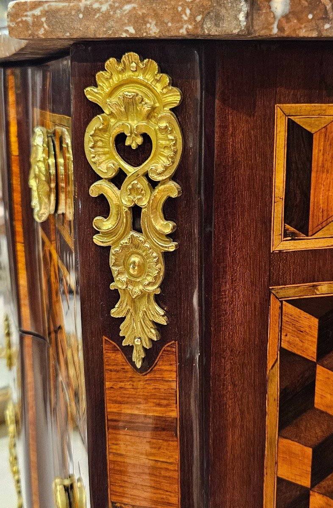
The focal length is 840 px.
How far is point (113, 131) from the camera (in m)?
0.62
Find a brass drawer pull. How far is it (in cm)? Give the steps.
Position in the image: (51, 172)
Opposite edges: (46, 218), (51, 131)
Size in pixels = √((51 − 46)² + (218 − 131)²) = 87 px
True size ≈ 7.4 cm
Depth = focal length × true size ÷ size in pixels = 840 × 7.4 ÷ 87 = 71.4 cm
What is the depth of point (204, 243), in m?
0.64
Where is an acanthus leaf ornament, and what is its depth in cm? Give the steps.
Position in the image: (132, 248)
Opposite edges: (132, 53), (137, 368)
Size in pixels = √((137 − 132)² + (368 − 53)²) = 315 px
True size ≈ 23.4 cm
Depth = focal length × true size ÷ size in pixels = 840 × 23.4 ÷ 315 = 62.4 cm
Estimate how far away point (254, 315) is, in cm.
65.8
